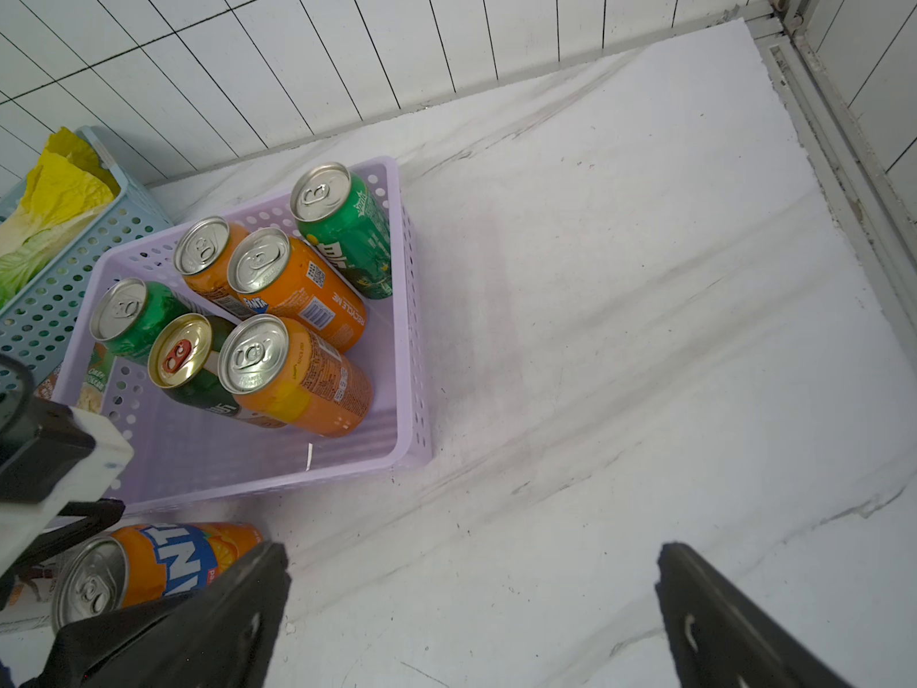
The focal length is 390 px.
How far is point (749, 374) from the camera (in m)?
0.287
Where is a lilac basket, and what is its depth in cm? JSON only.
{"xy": [202, 454], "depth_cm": 38.0}
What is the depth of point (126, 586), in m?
0.224
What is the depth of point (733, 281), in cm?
31.4
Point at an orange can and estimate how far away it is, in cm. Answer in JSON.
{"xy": [282, 280], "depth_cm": 28.4}
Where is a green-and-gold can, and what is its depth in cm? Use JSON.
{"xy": [335, 208], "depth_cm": 29.2}
